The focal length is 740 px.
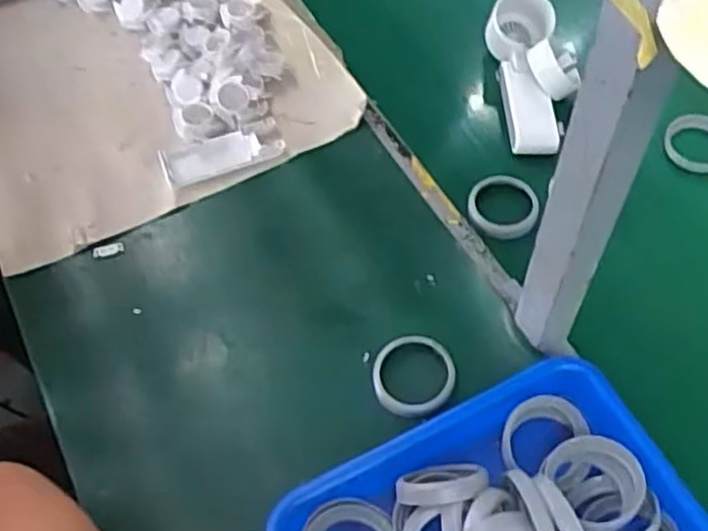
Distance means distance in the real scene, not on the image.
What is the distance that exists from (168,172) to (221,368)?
196 millimetres

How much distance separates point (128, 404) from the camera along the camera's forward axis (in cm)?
56.1

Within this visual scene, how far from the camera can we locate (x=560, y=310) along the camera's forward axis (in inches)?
19.51

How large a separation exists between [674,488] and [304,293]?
308mm

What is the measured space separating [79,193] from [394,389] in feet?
1.173

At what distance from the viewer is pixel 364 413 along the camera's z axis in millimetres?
528

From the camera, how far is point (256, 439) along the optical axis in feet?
1.741

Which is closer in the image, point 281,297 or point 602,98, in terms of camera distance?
point 602,98

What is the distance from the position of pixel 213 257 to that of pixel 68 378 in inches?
5.82

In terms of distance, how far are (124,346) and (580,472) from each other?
35.8 centimetres

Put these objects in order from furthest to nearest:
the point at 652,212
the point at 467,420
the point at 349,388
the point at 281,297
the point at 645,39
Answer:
the point at 652,212 > the point at 281,297 > the point at 349,388 > the point at 467,420 > the point at 645,39

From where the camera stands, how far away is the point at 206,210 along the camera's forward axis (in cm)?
65.4

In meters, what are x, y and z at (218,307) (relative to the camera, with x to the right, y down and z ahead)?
(-0.111, 0.034, 0.609)

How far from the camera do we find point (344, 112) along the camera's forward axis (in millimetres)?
685

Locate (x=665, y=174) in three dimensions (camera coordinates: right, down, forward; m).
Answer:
(0.291, -0.085, 0.674)

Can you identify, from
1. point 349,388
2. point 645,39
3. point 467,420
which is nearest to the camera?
point 645,39

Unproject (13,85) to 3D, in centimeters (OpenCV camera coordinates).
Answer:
(-34.7, -18.3, 77.0)

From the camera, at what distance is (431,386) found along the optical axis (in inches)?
20.57

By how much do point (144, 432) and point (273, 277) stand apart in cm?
15.9

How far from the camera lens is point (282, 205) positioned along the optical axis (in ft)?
2.129

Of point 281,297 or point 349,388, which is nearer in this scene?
point 349,388

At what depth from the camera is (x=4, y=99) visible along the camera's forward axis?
0.763m

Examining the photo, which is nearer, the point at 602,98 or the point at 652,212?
the point at 602,98
